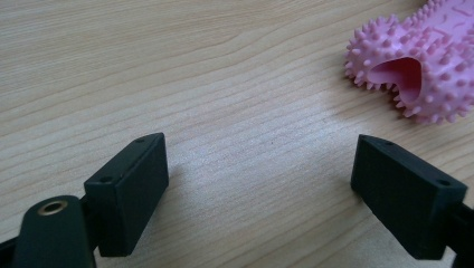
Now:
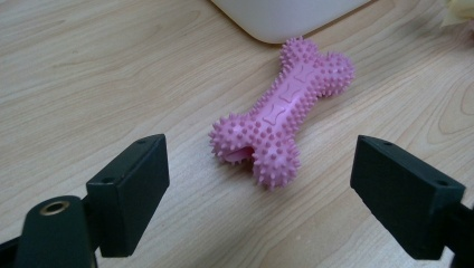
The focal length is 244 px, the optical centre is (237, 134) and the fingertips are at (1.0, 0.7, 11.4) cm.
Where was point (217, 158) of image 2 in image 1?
[346, 79]
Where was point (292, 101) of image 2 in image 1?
[472, 14]
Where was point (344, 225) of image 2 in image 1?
out of view
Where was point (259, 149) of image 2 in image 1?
[431, 60]
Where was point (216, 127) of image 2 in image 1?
[358, 34]
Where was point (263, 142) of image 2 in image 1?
[437, 52]
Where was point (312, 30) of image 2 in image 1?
out of view
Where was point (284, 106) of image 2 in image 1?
[463, 19]
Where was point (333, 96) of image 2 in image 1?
out of view
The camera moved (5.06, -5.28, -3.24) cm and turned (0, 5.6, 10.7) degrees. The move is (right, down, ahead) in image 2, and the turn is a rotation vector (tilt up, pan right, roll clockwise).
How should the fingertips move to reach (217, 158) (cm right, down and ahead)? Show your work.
Match in image 1: (346, 79)
Lens distortion: small
With the camera's turn undone = (346, 79) rotated by (0, -5.6, -10.7) degrees = (307, 65)
Disparity in y = 65 - 158 = -93 px
Pixels from centre = 65 - 134 = -69 px
Depth = (focal length * move down - pixels from centre * move ahead) / disparity = (244 * (-5.28) - (-69) * (-3.24)) / (-93) = (-1288.32 - 223.56) / (-93) = -1511.88 / (-93) = 16.3 cm
Right of the camera = (x - centre x) * depth / focal length = (217 - 237) * 16.3 / 244 = -1.3 cm
Down from the camera = (y - centre y) * depth / focal length = (158 - 134) * 16.3 / 244 = 1.6 cm
From the fingertips = (right, down, depth) - fingertips = (-1.3, 1.6, 16.3) - (1.0, 0.7, 11.4) = (-2.3, 0.9, 4.9) cm
Between the fingers? no
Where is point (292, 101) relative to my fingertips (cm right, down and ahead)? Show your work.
Match in image 1: (472, 14)
Lens distortion: small
With the camera's turn undone = (472, 14) rotated by (0, -5.6, -10.7) degrees = (407, -13)
Disparity in x = 407 - 292 = 115 px
Pixels from centre = 407 - 237 = 170 px
Depth = (focal length * move right - pixels from centre * move ahead) / disparity = (244 * 5.06 - 170 * (-3.24)) / 115 = (1234.64 - (-550.8)) / 115 = 1785.44 / 115 = 15.5 cm
Right of the camera = (x - centre x) * depth / focal length = (292 - 237) * 15.5 / 244 = 3.5 cm
Down from the camera = (y - centre y) * depth / focal length = (101 - 134) * 15.5 / 244 = -2.1 cm
From the fingertips = (right, down, depth) - fingertips = (3.5, -2.1, 15.5) - (1.0, 0.7, 11.4) = (2.5, -2.8, 4.1) cm
Between the fingers? no
